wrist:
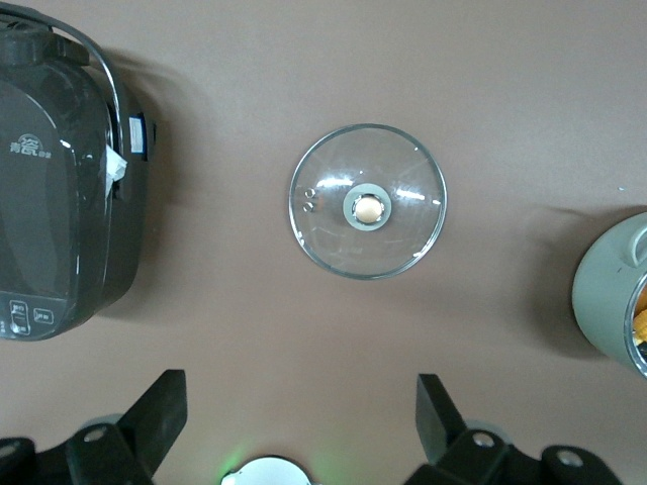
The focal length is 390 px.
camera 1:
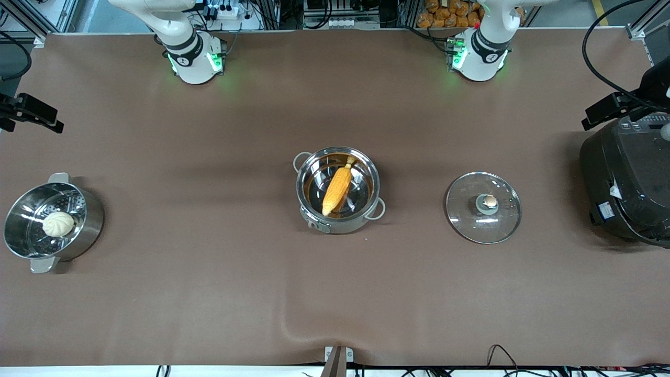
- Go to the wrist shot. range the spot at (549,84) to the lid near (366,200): 317 mm
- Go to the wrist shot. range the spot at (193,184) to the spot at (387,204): 300 mm
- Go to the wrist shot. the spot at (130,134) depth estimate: 488 mm
